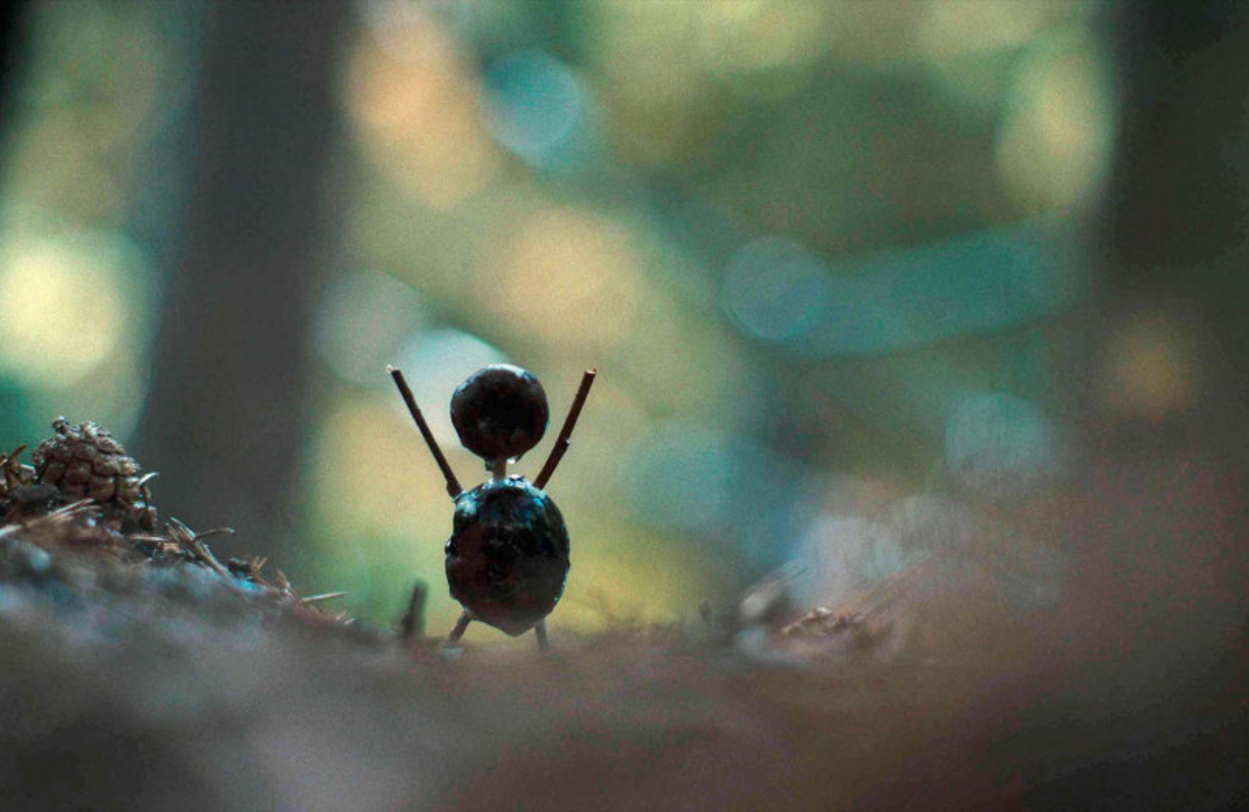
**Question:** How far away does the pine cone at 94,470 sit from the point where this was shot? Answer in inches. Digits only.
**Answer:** 7.5

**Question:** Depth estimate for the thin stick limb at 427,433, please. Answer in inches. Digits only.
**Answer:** 7.7

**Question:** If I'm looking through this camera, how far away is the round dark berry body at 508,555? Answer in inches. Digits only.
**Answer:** 7.3

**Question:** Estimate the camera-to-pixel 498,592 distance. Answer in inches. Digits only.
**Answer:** 7.3

